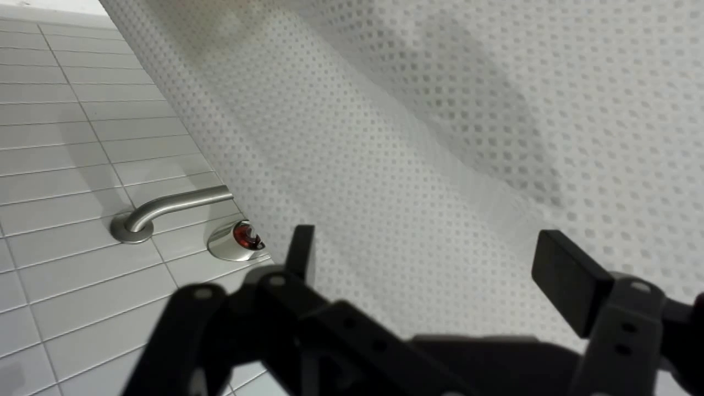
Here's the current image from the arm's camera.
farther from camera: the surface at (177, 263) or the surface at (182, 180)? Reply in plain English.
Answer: Looking at the surface at (177, 263) and the surface at (182, 180), the one further back is the surface at (182, 180).
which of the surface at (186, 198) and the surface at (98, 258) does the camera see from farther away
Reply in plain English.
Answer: Comparing the surface at (186, 198) with the surface at (98, 258), the object at greater depth is the surface at (186, 198).
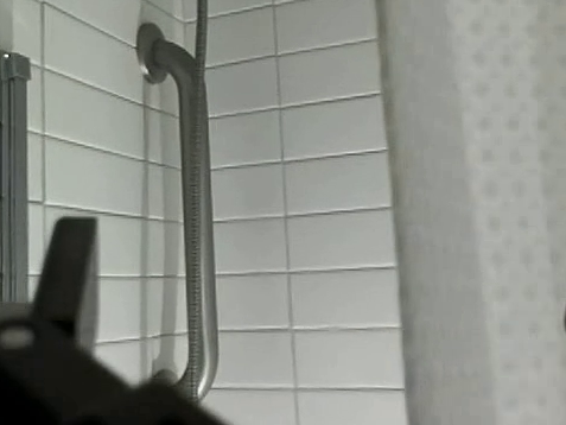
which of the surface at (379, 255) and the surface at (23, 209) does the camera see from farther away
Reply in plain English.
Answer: Comparing the surface at (379, 255) with the surface at (23, 209), the object at greater depth is the surface at (379, 255).
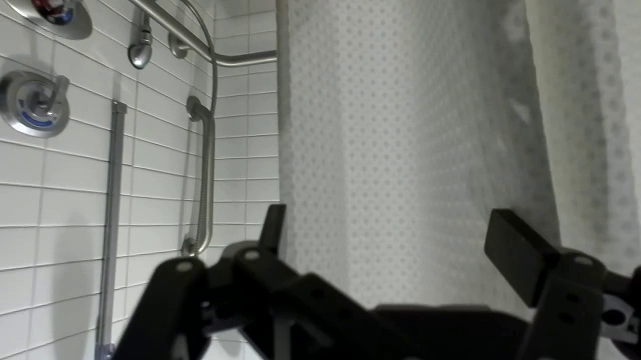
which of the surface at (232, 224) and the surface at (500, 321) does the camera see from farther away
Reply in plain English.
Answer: Comparing the surface at (232, 224) with the surface at (500, 321), the object at greater depth is the surface at (232, 224).
